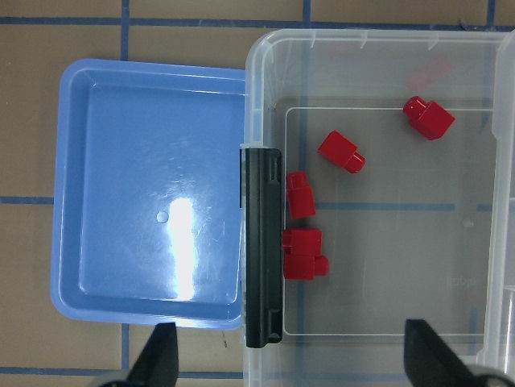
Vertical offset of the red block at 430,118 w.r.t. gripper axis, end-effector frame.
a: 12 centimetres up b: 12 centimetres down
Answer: a: 12 centimetres up
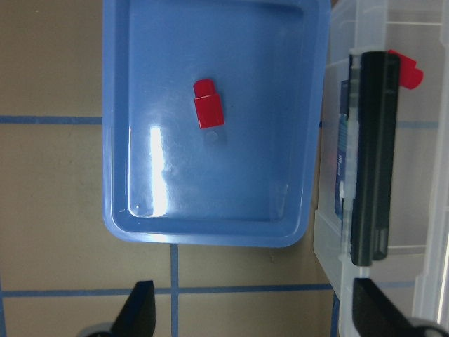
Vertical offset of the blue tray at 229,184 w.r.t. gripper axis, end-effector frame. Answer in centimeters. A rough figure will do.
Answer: 1 centimetre up.
